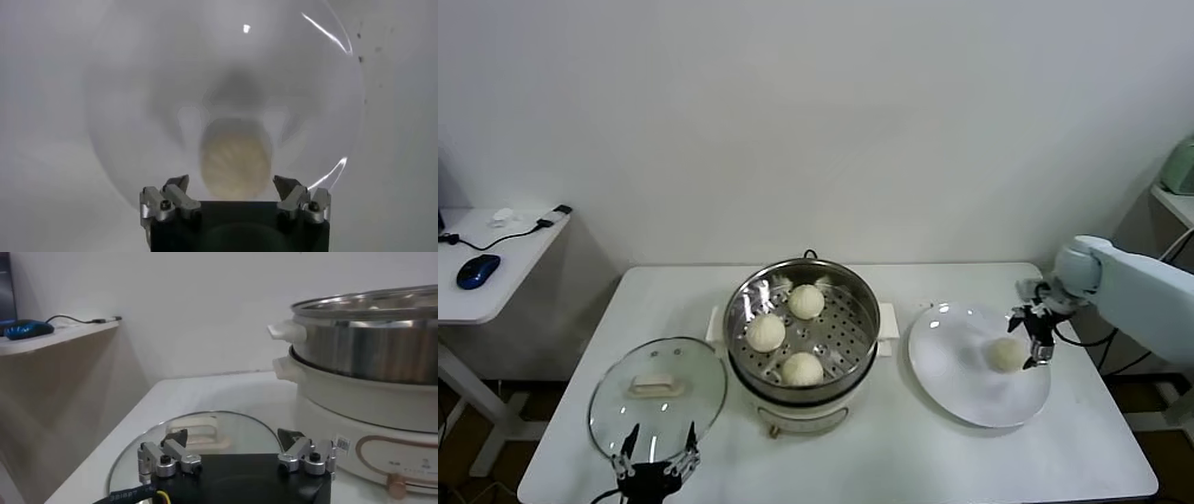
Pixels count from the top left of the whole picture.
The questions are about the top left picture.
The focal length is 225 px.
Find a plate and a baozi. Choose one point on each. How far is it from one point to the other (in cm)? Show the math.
Plate: at (137, 103), depth ≈ 25.7 cm
Baozi: at (234, 159), depth ≈ 26.7 cm
Difference in the image plane ≈ 12.9 cm
Depth difference = 26.7 - 25.7 = 1.0 cm
Distance = √(difference in the image plane² + depth difference²) = √(12.9² + 1.0²) = 12.9 cm
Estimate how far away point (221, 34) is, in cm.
26.2
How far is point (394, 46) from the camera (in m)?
0.29
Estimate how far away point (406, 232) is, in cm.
30.0
